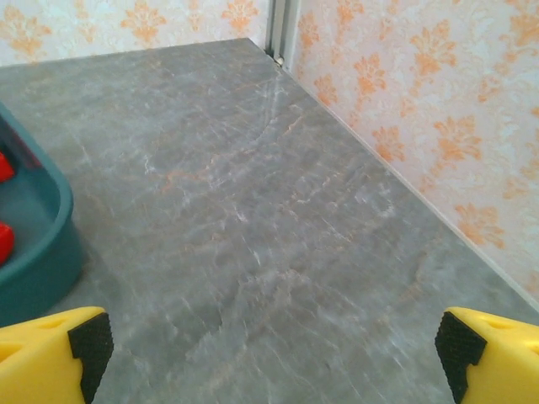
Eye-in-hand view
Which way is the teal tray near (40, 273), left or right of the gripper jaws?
left
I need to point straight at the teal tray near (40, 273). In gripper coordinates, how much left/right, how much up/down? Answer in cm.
left: 12.9 centimetres; down: 4.3 centimetres
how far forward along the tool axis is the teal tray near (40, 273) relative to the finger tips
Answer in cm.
7.6 centimetres
